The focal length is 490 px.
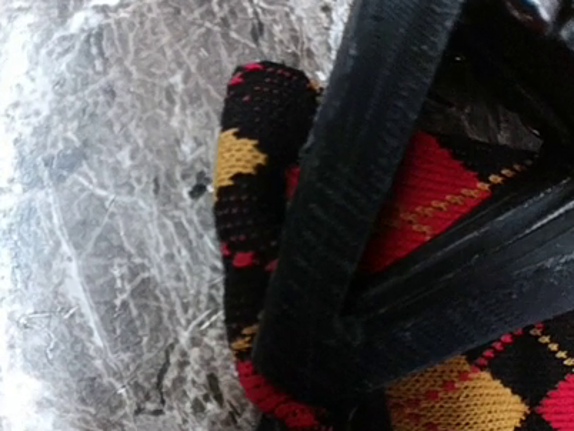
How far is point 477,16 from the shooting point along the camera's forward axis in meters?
0.05

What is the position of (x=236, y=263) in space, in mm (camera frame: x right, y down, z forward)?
(-8, 8, 80)

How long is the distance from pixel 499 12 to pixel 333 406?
6.0 centimetres

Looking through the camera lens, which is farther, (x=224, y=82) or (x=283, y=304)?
(x=224, y=82)

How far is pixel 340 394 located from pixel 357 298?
0.02 meters

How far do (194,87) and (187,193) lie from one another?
0.067 ft

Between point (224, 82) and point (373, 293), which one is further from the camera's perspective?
point (224, 82)

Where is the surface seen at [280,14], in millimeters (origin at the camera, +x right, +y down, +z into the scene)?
(-2, -42, 96)

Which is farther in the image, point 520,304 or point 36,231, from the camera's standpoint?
point 36,231

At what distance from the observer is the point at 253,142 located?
3.33 inches

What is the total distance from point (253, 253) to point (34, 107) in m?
0.05

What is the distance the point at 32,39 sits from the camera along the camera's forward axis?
0.08m

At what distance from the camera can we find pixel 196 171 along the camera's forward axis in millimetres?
90

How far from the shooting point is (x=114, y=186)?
86 mm

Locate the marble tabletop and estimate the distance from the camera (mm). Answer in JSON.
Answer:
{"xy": [34, 274], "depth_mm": 81}

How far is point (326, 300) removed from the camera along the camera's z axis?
0.07 m

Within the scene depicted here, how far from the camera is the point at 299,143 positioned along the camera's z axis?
0.09 metres

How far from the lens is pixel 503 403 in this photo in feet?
0.29
